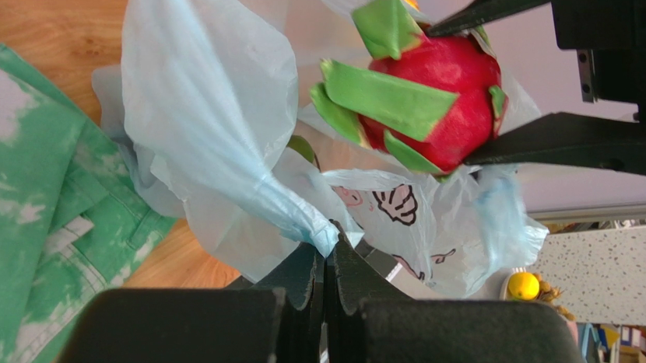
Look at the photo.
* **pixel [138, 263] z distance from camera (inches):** 11.8
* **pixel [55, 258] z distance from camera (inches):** 10.3
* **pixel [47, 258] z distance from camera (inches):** 10.0
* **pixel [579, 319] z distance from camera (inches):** 86.6
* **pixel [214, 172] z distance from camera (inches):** 5.2
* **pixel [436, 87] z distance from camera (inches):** 7.2
